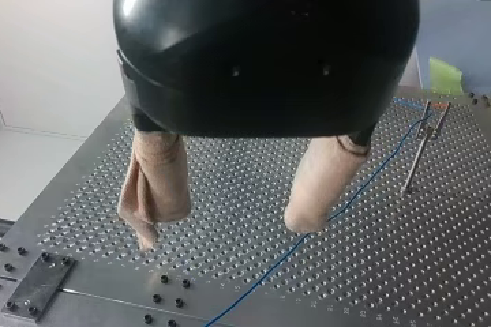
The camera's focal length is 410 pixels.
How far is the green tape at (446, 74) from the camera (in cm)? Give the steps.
True span ~ 7.2 cm
Opposite edges: (446, 63), (446, 93)
Span in pixels = 93 - 63 = 30 px
Depth = focal length * true span / span in pixels = 410 * 7.2 / 30 = 98.4 cm
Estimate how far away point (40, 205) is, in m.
0.668
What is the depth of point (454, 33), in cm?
118.0
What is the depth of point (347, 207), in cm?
67.3
